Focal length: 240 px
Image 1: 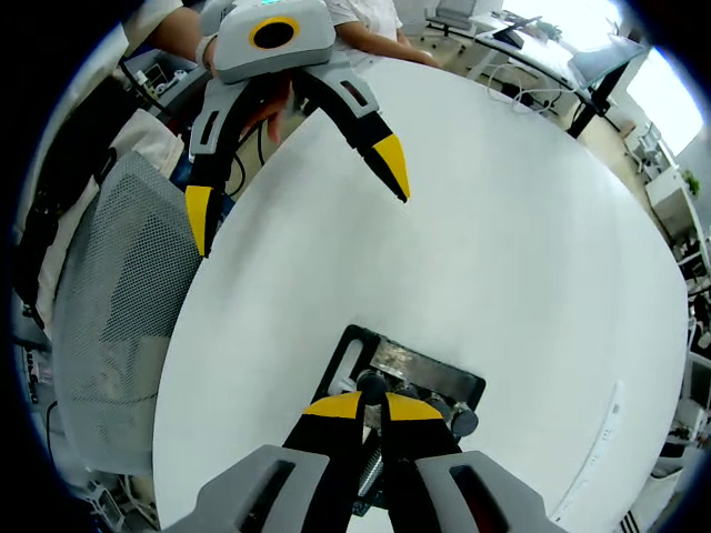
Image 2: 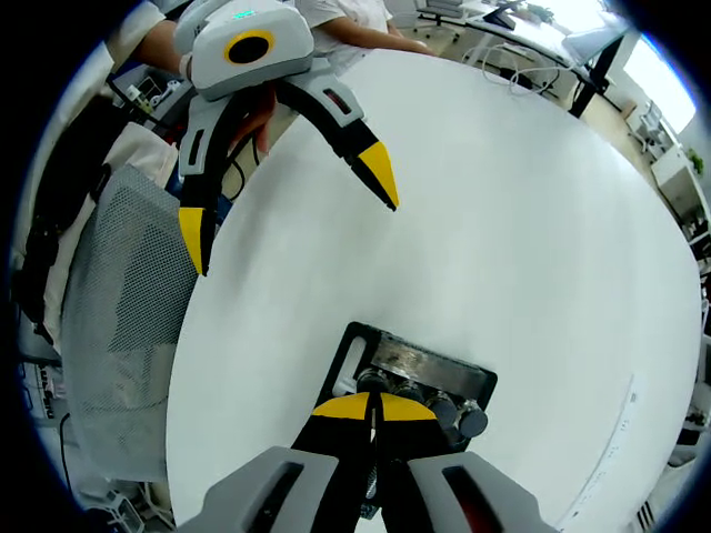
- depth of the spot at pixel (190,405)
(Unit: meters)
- approx. 0.189m
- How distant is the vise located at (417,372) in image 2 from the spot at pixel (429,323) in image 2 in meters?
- approx. 0.058m
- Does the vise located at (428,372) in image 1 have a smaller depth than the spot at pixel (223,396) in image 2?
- yes
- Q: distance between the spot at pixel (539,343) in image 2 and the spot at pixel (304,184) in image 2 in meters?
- approx. 0.290m
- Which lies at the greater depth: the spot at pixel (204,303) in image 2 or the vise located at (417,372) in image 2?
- the spot at pixel (204,303) in image 2
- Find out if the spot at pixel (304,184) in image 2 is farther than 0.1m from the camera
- yes
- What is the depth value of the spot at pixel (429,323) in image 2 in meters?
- approx. 0.192m
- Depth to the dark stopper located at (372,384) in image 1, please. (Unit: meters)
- approx. 0.120m
